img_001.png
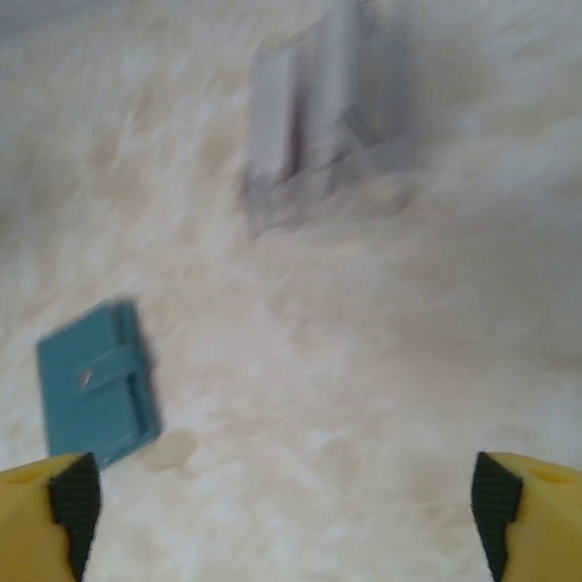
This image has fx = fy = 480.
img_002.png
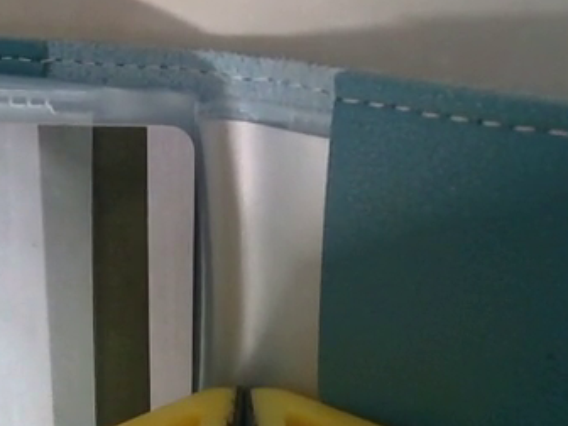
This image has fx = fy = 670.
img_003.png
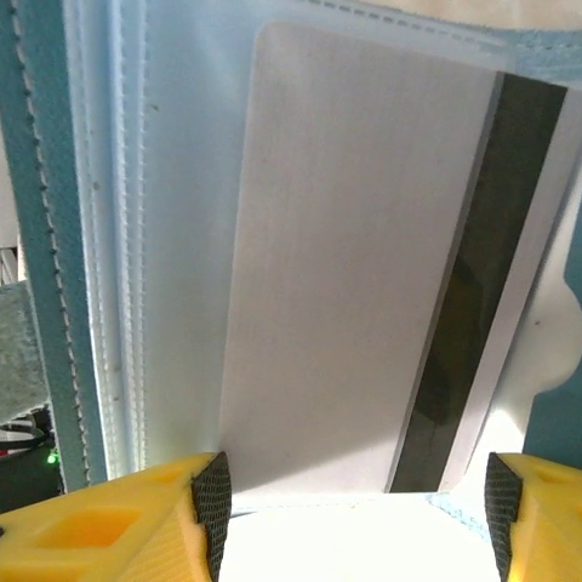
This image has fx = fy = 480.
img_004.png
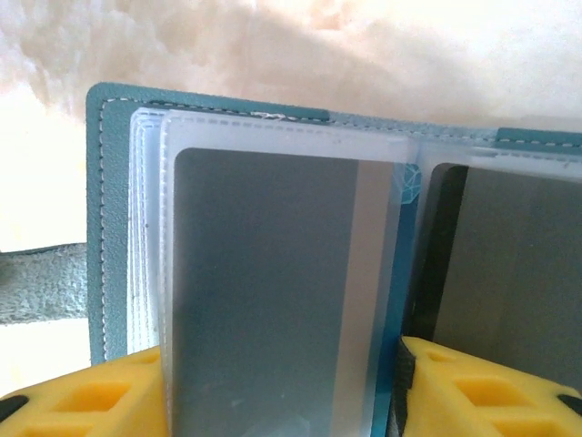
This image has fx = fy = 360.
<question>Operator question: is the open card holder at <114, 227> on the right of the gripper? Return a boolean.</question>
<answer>false</answer>
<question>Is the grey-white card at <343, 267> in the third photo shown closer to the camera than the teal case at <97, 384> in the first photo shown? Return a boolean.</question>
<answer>true</answer>
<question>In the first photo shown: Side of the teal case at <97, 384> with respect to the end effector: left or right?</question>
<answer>left</answer>
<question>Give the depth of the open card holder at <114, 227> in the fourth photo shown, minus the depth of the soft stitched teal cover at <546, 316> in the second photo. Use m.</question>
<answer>0.021m</answer>
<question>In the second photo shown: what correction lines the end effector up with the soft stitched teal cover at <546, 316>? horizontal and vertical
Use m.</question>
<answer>right by 0.031m, then up by 0.029m</answer>
